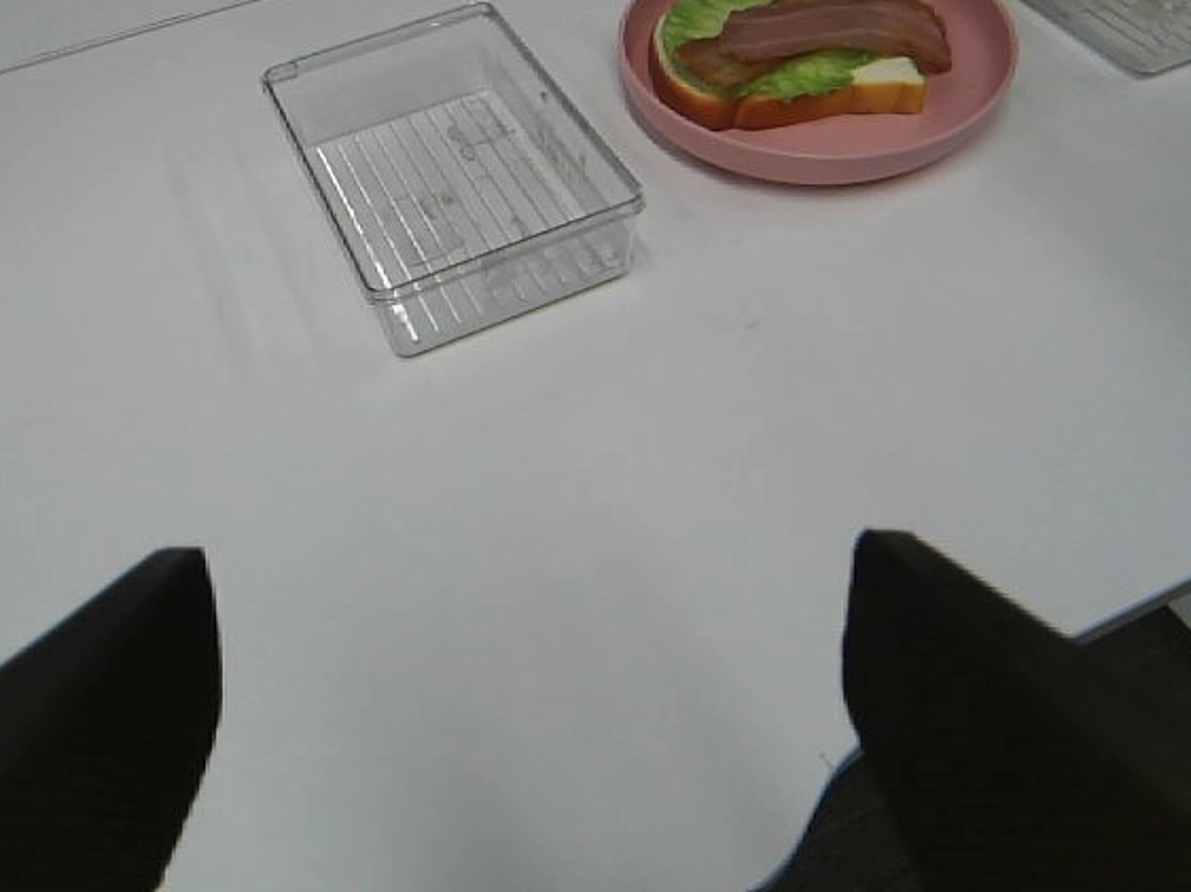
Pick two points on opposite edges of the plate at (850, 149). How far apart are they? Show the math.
Real span ≈ 20.5 cm
Edge pixels: (619, 58), (1016, 58)
Span in pixels = 1016 - 619 = 397 px
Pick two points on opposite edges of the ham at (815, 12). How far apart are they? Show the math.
Real span ≈ 10.4 cm
Edge pixels: (744, 9), (938, 18)
Span in pixels = sqrt((938 - 744)^2 + (18 - 9)^2) = 194 px
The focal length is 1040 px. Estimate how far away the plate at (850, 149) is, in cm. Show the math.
Depth = focal length * real span / span in pixels = 1040 * 20.5 / 397 = 53.7 cm
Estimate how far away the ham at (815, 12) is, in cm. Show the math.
Depth = focal length * real span / span in pixels = 1040 * 10.4 / 194 = 55.8 cm
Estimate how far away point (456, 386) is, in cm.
46.5
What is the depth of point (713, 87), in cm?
55.0
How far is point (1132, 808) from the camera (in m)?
0.069
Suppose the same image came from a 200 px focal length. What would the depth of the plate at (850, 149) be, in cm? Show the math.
Depth = focal length * real span / span in pixels = 200 * 20.5 / 397 = 10.3 cm
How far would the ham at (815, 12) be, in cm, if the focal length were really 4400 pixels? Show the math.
Depth = focal length * real span / span in pixels = 4400 * 10.4 / 194 = 235.9 cm
